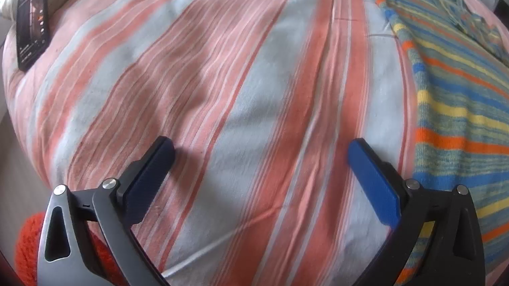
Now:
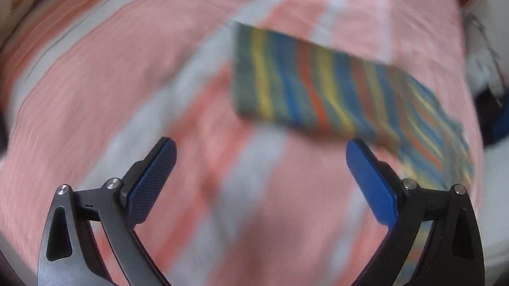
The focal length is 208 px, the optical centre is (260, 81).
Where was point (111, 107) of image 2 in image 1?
out of view
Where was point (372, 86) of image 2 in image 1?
out of view
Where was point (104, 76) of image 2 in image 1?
out of view
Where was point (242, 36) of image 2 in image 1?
out of view
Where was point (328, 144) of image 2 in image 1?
out of view
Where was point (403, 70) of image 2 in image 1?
out of view
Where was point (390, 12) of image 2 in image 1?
out of view
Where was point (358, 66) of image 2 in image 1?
out of view
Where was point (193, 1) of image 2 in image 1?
out of view
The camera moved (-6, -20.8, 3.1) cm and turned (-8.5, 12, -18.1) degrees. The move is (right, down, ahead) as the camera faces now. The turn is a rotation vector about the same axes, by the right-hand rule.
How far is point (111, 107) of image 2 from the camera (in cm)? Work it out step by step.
Match in image 1: out of view, so can't triangulate
Depth ≈ 11.1 cm
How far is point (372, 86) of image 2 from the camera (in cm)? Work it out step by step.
Match in image 1: out of view, so can't triangulate
Depth ≈ 21.7 cm
